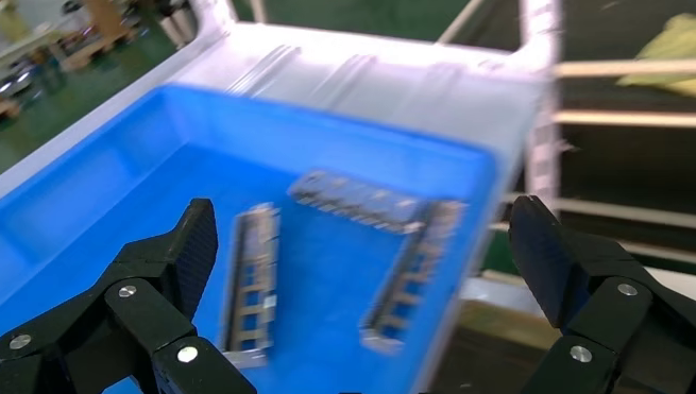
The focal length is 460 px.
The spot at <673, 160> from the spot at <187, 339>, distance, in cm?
145
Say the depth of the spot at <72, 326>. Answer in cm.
10
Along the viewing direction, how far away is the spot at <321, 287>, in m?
0.35
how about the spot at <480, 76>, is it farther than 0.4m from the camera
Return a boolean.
True
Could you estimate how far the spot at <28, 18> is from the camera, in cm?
405
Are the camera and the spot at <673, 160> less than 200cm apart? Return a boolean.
True
